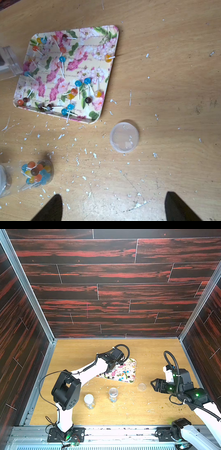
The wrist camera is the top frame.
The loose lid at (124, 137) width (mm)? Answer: About 59 mm.
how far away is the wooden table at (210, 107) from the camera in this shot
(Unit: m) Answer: About 0.223 m.
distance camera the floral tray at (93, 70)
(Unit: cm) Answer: About 32.4 cm.
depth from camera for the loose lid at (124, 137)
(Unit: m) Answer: About 0.268 m.
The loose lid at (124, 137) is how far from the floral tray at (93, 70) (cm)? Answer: About 16.6 cm.
